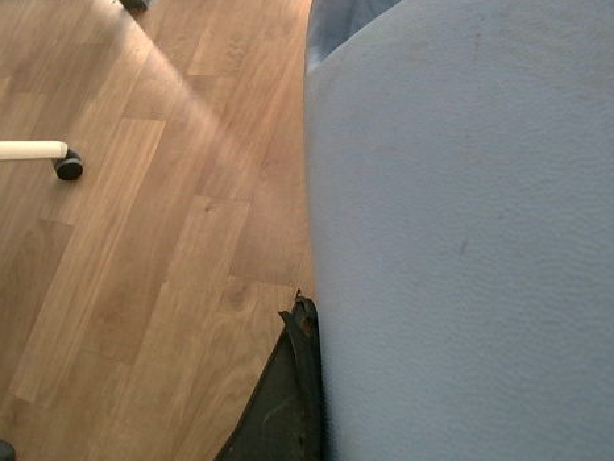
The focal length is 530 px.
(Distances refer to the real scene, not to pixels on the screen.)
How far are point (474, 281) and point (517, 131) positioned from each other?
0.020 m

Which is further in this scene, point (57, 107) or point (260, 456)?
point (57, 107)

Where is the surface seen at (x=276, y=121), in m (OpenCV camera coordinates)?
(-0.049, -0.172, 0.825)

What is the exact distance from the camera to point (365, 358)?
72mm

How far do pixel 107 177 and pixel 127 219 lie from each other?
10.4 centimetres

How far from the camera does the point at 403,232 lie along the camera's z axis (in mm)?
71

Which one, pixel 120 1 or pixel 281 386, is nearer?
pixel 281 386

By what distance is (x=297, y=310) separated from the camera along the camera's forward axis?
0.081m

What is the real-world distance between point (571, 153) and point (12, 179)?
1.077 m

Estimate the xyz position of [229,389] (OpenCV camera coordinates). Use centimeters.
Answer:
(-9.9, 20.3, 68.0)

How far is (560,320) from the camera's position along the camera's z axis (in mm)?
71

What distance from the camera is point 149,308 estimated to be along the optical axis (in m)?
0.763

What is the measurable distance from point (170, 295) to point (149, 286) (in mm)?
42

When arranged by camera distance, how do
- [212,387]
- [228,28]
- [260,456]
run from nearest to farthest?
[260,456], [212,387], [228,28]

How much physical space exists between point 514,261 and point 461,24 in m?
0.032

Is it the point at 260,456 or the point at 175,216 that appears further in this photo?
the point at 175,216

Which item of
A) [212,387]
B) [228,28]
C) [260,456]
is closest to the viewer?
[260,456]

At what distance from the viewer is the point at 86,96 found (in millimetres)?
987

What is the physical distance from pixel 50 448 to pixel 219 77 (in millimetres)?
634

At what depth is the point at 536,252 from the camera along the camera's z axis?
7.2 centimetres

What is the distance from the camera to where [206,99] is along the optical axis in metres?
0.888

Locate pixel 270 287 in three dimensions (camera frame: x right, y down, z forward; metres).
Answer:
(-0.049, 0.077, 0.712)

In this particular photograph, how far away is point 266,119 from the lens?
83.3cm
